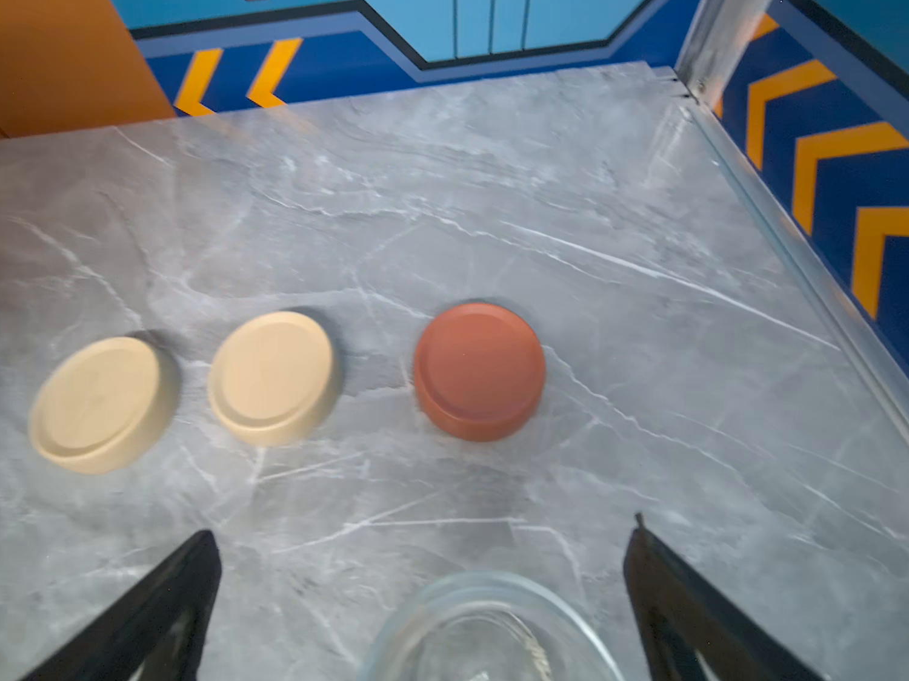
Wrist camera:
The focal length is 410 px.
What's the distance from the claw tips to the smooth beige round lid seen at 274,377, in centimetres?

19.0 centimetres

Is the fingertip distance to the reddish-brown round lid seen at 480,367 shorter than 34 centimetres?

yes

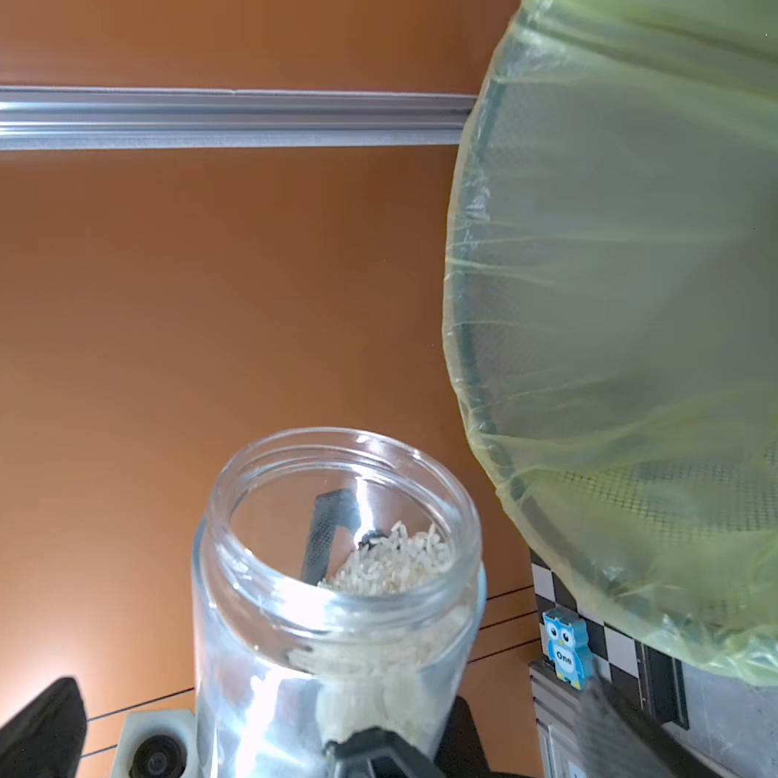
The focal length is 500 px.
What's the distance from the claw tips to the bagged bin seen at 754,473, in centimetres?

25.7 centimetres

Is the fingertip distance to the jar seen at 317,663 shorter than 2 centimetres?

no

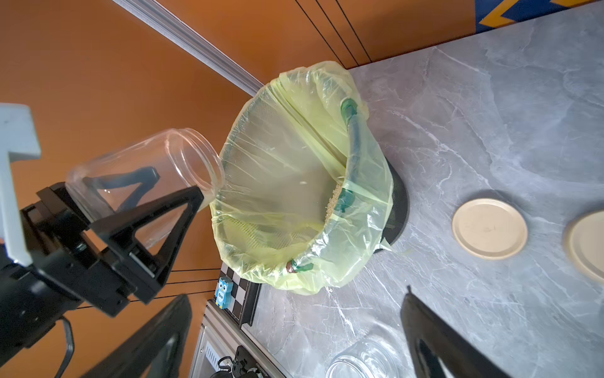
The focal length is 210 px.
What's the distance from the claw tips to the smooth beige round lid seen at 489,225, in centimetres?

34.6 centimetres

